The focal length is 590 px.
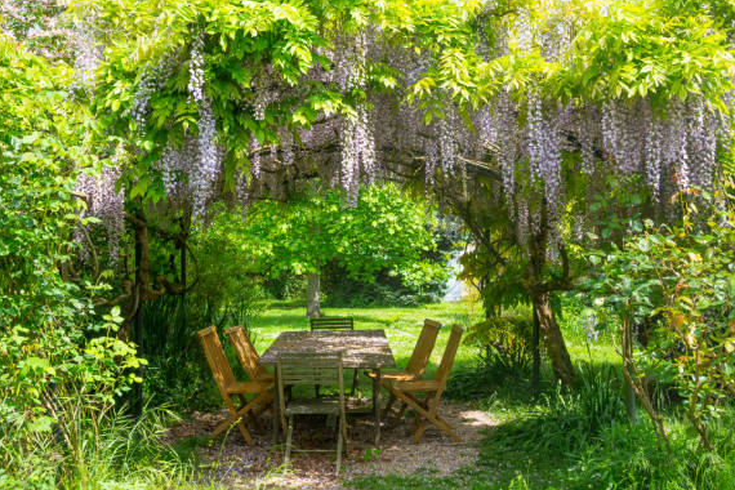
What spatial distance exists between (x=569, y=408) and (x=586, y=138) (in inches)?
83.1

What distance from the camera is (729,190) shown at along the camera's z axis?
176 inches

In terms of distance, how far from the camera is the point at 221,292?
22.7 feet

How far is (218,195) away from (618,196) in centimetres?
368

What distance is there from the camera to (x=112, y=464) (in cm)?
353

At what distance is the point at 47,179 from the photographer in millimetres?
2784

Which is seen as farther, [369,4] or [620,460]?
[369,4]

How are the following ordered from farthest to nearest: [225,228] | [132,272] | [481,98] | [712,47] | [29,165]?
[225,228] → [132,272] → [481,98] → [712,47] → [29,165]

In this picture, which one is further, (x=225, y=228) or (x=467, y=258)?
(x=225, y=228)

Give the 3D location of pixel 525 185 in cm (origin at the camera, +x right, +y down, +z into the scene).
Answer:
(135, -51, 508)

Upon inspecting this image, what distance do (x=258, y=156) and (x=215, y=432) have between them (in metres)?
2.36

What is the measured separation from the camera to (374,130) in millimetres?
4803

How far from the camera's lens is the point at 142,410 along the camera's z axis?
4753 mm

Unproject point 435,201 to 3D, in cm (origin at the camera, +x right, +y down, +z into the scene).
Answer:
(73, -47, 641)

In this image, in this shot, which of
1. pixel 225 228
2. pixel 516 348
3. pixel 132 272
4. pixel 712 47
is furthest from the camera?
pixel 225 228

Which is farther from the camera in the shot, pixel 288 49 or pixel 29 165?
pixel 288 49

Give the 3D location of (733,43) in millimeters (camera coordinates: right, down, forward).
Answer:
(2639, -1458, 4275)

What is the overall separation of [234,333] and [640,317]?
3.49 meters

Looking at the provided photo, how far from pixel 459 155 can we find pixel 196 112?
2.37 meters

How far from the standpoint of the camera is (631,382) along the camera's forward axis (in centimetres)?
325

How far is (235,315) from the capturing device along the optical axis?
6983 millimetres

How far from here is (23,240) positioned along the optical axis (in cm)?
279

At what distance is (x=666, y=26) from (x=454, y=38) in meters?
1.39
